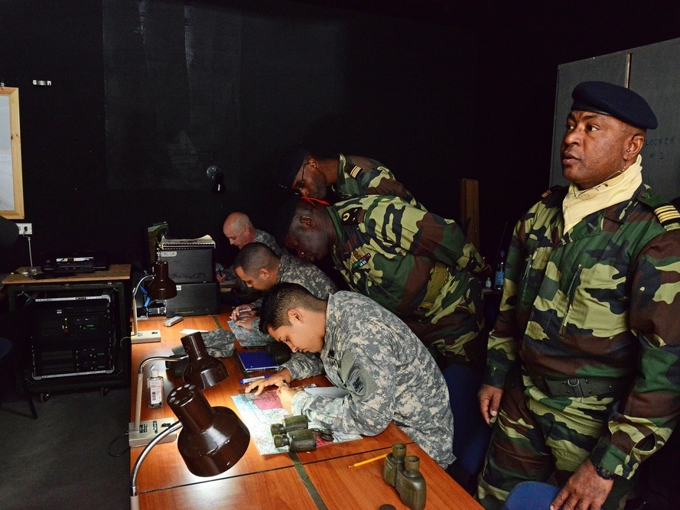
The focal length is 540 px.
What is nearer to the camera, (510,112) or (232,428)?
(232,428)

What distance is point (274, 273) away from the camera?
9.86 feet

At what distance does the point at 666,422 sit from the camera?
4.88 feet

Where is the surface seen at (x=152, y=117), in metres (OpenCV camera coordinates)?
(-1.51, -1.11, 4.35)

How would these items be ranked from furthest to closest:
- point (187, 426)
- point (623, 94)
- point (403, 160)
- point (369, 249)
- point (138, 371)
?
point (403, 160) → point (369, 249) → point (138, 371) → point (623, 94) → point (187, 426)

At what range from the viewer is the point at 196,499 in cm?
145

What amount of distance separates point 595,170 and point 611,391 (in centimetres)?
68

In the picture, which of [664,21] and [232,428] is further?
[664,21]

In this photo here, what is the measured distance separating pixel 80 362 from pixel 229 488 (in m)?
2.96

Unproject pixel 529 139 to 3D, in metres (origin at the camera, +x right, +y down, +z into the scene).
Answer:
(1.48, -0.90, 4.18)

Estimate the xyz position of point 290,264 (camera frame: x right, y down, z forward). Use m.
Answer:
(-0.28, 0.05, 3.01)

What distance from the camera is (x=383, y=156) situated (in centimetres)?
492

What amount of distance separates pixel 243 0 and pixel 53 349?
3.10 meters

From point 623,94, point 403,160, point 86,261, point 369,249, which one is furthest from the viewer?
point 403,160

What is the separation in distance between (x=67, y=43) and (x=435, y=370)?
3818 millimetres

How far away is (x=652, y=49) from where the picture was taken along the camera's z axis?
100 inches

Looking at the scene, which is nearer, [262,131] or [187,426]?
[187,426]

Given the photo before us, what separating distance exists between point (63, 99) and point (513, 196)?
3.63 m

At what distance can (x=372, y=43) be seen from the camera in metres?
4.78

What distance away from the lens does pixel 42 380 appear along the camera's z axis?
12.9ft

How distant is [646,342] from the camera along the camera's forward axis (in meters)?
1.49

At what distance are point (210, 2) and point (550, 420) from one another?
407 centimetres

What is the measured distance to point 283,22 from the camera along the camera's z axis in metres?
4.53
